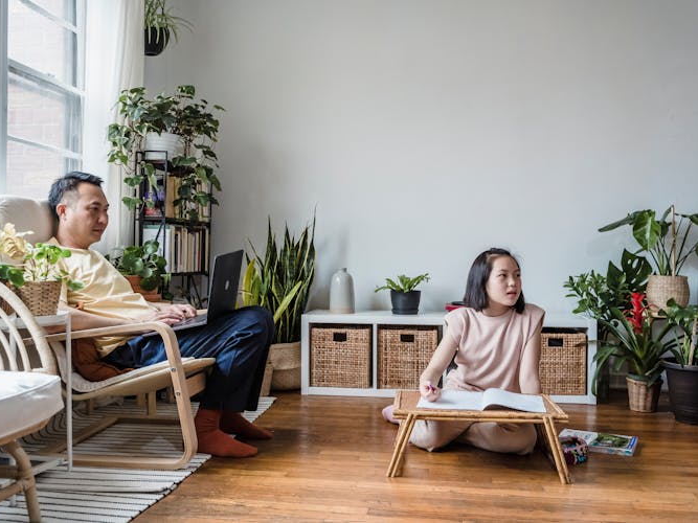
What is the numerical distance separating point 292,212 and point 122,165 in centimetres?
107

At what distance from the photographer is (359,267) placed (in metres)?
4.14

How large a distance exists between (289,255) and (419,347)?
0.91 meters

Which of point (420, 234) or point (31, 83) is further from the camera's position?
point (420, 234)

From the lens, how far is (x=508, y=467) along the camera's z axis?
2418mm

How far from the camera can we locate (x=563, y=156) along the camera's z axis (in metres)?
3.98

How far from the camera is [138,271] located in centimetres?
322

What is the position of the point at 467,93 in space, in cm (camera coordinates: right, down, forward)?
(71, -101, 405)

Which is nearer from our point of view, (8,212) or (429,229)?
(8,212)

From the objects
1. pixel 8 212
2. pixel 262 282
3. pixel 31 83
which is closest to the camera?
pixel 8 212

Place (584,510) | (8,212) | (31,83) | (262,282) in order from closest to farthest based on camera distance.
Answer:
1. (584,510)
2. (8,212)
3. (31,83)
4. (262,282)

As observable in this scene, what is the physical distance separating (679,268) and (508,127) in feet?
4.16

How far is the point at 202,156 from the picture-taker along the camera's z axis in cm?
404

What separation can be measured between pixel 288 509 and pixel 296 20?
3.12 metres

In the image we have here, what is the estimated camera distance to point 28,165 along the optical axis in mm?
3153

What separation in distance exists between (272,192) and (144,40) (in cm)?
114

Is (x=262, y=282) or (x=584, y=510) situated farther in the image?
(x=262, y=282)

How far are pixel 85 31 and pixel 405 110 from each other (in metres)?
1.84

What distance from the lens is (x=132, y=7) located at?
364 centimetres

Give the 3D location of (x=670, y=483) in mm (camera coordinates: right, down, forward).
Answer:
(1075, 744, 2259)

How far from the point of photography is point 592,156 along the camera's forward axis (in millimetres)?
3956

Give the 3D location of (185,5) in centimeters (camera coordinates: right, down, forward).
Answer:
(-102, -161, 423)

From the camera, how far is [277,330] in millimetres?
3820
